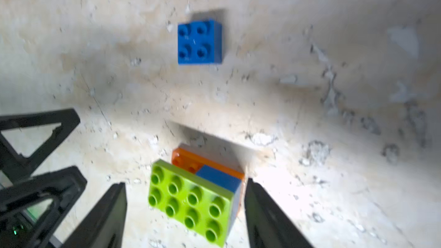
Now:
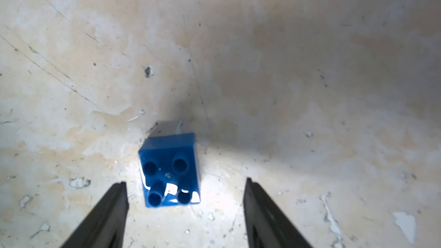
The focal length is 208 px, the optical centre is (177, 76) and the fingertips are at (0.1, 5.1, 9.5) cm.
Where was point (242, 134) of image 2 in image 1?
out of view
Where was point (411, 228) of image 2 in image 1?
[412, 40]
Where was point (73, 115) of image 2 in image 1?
[129, 18]
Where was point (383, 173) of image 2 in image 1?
out of view
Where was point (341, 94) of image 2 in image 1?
out of view
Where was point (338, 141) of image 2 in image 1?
out of view
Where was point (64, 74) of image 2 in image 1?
out of view
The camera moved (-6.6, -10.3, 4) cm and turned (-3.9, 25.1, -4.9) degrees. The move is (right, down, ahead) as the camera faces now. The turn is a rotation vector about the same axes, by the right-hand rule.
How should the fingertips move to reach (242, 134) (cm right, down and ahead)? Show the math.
In image 1: out of view, so can't triangulate
Depth ≈ 12.7 cm
Right of the camera ≈ 3.9 cm
Down from the camera ≈ 3.3 cm
Offset = (right, down, depth) - fingertips = (3.9, 3.3, 12.7) - (0.1, 5.1, 9.5) = (3.8, -1.8, 3.2) cm
Between the fingers? no
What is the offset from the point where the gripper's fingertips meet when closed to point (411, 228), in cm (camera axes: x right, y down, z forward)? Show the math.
In image 1: (412, 40)
Lens distortion: small
Without the rotation = (412, 40) rotated by (3.9, -25.1, 4.9) degrees = (270, 49)
Shift in y = 49 - 228 = -179 px
Pixels from centre = 49 - 76 = -27 px
Depth = (focal length × move down - pixels from centre × move ahead) / shift = (208 × (-10.3) - (-27) × 4) / (-179) = (-2142.4 - (-108)) / (-179) = -2034.4 / (-179) = 11.4 cm
Right of the camera ≈ 12.8 cm
Down from the camera ≈ 7.8 cm
Offset = (right, down, depth) - fingertips = (12.8, 7.8, 11.4) - (0.1, 5.1, 9.5) = (12.7, 2.7, 1.9) cm
Between the fingers? no
